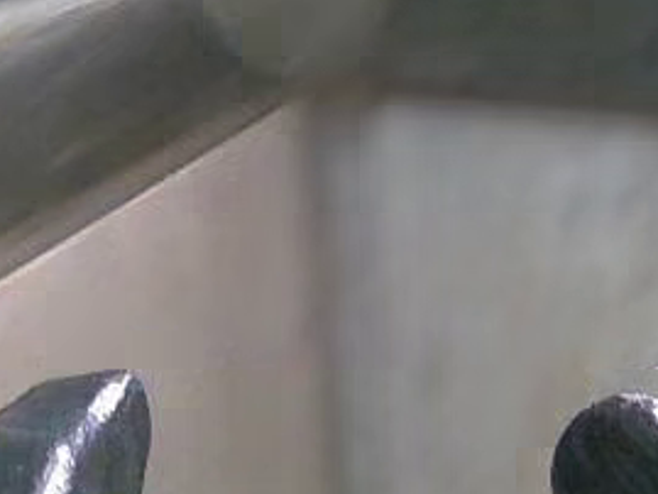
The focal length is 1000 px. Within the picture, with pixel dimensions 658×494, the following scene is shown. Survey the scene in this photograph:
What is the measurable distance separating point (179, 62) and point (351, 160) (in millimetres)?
142

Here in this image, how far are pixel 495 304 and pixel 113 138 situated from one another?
0.852ft

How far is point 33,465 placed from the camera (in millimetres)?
73

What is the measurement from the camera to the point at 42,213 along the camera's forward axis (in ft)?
1.377

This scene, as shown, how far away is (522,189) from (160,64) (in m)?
0.211

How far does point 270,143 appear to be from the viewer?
1.878 feet

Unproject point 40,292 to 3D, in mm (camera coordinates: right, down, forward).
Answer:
(-124, 20, 423)

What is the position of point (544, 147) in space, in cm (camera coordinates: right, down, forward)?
(11.4, -5.2, 54.2)

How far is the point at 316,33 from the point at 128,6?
0.128 m

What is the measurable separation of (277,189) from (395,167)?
0.070m

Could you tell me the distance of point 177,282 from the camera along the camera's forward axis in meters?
0.510

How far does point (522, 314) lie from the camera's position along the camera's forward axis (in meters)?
0.596

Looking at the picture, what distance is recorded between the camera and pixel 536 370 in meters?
0.608

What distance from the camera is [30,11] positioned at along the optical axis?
42.3cm

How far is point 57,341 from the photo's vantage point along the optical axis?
1.432 feet

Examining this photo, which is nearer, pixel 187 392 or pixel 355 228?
pixel 187 392

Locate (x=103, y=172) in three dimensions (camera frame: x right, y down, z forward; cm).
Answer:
(-10.2, -3.3, 45.3)

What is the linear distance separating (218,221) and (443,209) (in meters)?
0.136

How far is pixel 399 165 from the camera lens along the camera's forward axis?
23.09 inches

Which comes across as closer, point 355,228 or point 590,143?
point 590,143
